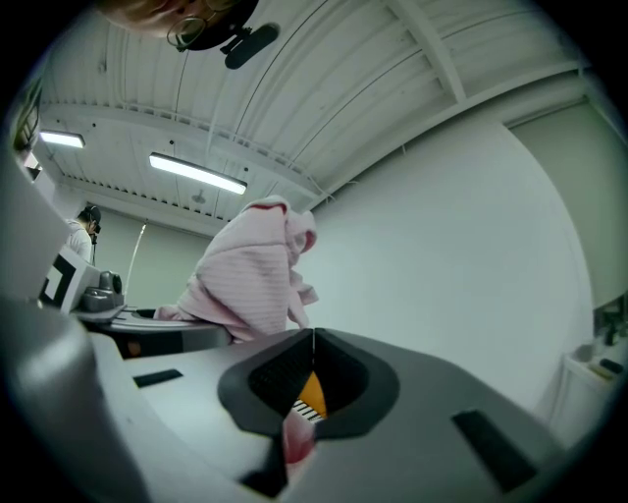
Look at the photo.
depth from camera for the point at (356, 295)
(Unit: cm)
136.5 centimetres
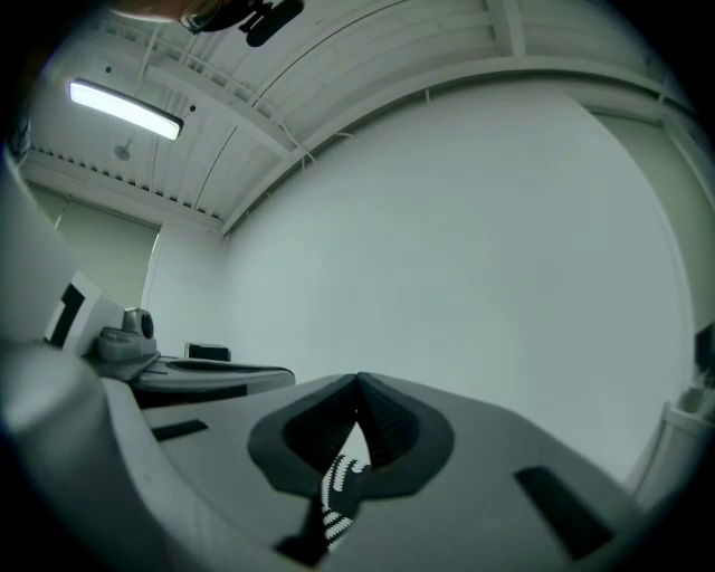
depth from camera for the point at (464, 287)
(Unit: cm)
50.5 centimetres
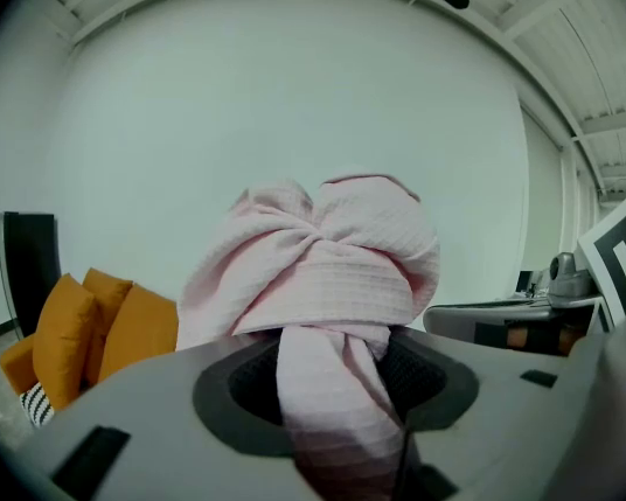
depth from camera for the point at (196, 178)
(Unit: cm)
60.6 centimetres
